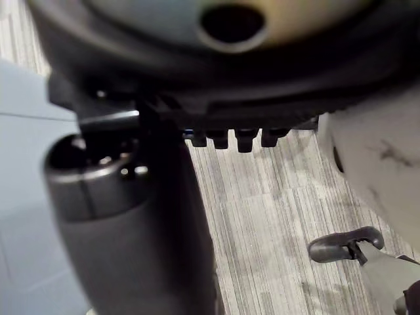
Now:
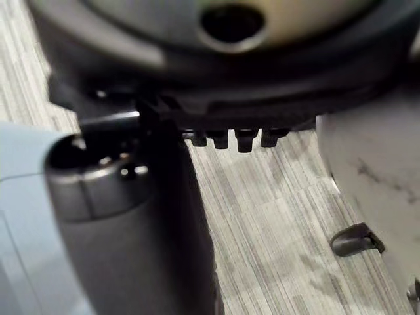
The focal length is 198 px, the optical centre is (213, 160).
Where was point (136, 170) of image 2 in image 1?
on the gripper
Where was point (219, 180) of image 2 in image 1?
[210, 166]
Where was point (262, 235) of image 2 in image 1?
[242, 227]
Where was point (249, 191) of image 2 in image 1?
[238, 182]
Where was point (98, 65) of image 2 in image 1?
on the gripper
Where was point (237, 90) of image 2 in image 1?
on the gripper
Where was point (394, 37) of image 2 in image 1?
on the gripper
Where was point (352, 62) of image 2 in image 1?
on the gripper
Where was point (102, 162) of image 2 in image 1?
on the gripper
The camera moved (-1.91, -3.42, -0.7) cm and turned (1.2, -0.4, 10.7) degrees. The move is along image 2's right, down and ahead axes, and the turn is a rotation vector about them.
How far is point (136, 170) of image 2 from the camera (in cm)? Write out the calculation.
Same point in image 1: it moves with the camera, so can't triangulate
Estimated depth ≈ 4.7 cm
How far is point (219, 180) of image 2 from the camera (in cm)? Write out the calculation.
Same point in image 1: (210, 166)
Lens distortion: small
With the camera's turn undone = (210, 166) rotated by (-1.2, 0.4, -10.7) degrees = (213, 170)
Shift in y = 170 - 180 = -10 px
Pixels from centre = 170 - 160 = 10 px
Depth = (focal length * move down - pixels from centre * move ahead) / shift = (198 * (-3.42) - 10 * (-0.7)) / (-10) = (-677.16 - (-7)) / (-10) = -670.16 / (-10) = 67.0 cm
